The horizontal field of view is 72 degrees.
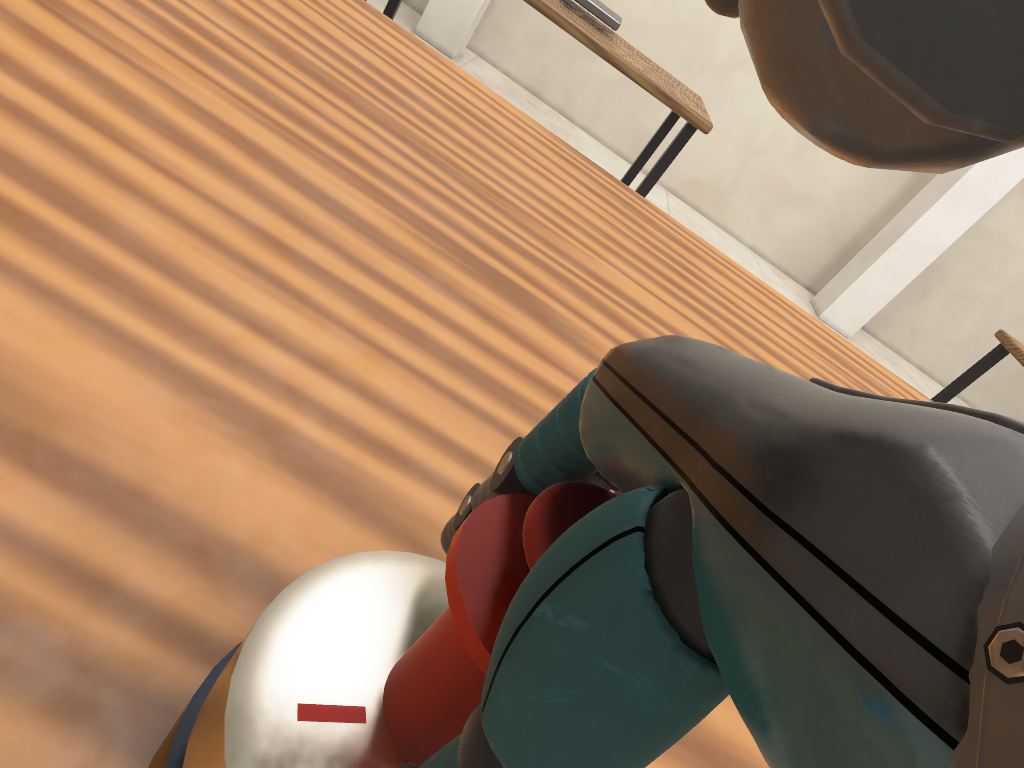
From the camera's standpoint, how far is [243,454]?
31.2cm

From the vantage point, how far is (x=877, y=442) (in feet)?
0.23

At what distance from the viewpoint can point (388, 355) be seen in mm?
423

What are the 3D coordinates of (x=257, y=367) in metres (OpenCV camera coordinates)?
(-0.128, -0.008, 0.355)

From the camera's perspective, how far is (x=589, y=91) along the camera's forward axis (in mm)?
4771

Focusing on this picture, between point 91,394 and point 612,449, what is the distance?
25.9cm

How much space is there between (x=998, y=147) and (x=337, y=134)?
0.64 meters

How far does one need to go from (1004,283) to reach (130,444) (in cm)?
601.2

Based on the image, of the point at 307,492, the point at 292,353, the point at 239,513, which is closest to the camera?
the point at 239,513

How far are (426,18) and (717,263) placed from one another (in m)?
3.85

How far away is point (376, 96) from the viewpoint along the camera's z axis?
72.8 cm

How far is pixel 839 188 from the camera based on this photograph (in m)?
4.84

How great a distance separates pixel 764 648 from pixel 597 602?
0.03 m

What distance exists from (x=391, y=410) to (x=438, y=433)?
30 mm

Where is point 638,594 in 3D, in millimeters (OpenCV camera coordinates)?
(15, 26, 86)

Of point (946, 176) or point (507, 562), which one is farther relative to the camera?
point (946, 176)

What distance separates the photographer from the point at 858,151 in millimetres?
28

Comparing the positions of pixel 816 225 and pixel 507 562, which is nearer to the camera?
pixel 507 562

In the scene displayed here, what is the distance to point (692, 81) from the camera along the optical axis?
4643mm

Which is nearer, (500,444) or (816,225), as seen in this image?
(500,444)

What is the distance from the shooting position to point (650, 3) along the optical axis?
4450mm

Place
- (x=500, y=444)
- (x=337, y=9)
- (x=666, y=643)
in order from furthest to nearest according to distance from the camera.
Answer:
1. (x=337, y=9)
2. (x=500, y=444)
3. (x=666, y=643)

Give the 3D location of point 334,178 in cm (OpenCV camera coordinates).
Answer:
(-13.8, -16.0, 54.7)
